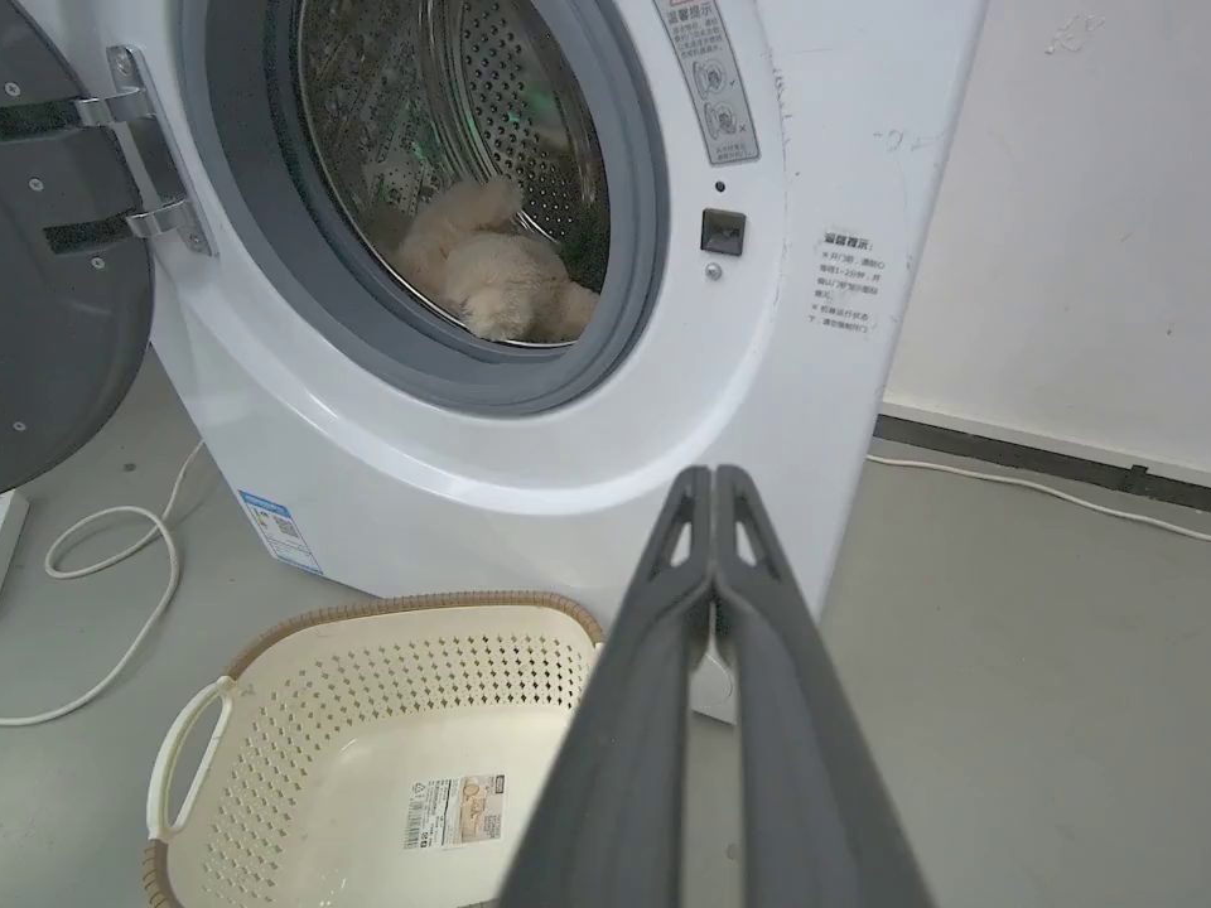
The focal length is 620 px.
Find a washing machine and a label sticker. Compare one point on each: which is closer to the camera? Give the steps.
Washing machine: at (177, 159), depth ≈ 43.9 cm
Label sticker: at (457, 805), depth ≈ 57.9 cm
Compare the depths: 43.9 < 57.9
Answer: washing machine
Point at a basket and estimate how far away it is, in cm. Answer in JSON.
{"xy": [395, 701], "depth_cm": 61.7}
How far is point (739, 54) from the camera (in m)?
0.285
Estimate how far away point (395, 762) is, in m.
0.603
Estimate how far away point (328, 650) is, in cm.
55.8
